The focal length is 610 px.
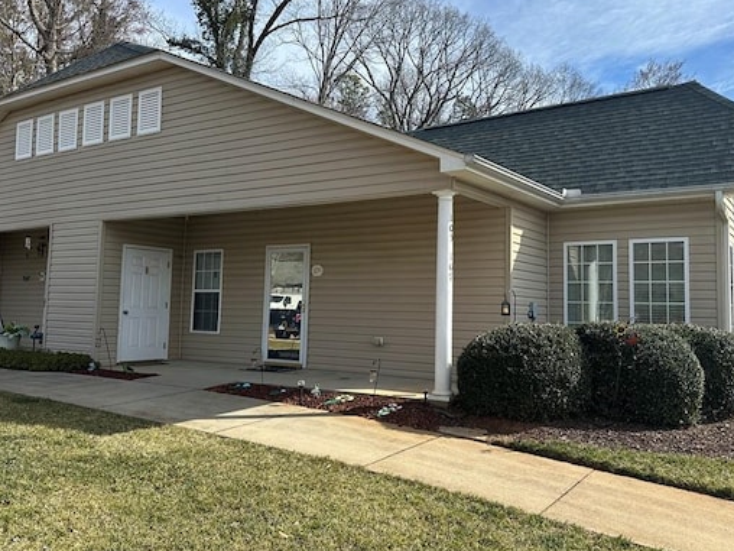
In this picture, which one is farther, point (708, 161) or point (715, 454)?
point (708, 161)

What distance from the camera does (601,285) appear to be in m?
9.18

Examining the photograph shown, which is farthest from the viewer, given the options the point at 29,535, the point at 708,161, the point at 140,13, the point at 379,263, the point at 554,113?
the point at 140,13

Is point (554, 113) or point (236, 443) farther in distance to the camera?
point (554, 113)

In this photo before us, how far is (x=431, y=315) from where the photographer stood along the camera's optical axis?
9444mm

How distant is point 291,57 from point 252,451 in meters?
24.4

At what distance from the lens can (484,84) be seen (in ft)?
99.6

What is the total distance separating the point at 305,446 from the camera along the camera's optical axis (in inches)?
221

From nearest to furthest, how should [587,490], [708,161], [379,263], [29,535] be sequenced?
[29,535]
[587,490]
[708,161]
[379,263]

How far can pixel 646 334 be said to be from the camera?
21.4 ft

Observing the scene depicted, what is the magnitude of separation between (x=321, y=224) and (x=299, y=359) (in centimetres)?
239

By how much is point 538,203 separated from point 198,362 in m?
7.02

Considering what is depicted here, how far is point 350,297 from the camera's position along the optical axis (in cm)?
1031

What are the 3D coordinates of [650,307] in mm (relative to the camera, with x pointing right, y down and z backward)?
(4178, 469, -8747)

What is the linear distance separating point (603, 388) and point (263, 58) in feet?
75.0

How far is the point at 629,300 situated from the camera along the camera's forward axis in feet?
29.2

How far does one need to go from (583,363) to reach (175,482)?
4295 millimetres

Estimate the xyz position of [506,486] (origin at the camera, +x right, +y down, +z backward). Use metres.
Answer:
(1.05, 1.58, -4.58)

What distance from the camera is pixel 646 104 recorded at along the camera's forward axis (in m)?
10.7

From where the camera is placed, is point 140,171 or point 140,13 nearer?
point 140,171

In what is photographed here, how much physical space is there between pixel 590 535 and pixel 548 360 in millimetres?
2710

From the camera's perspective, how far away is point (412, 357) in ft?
31.5

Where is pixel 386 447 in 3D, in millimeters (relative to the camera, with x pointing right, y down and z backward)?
(184, 1565, -5612)
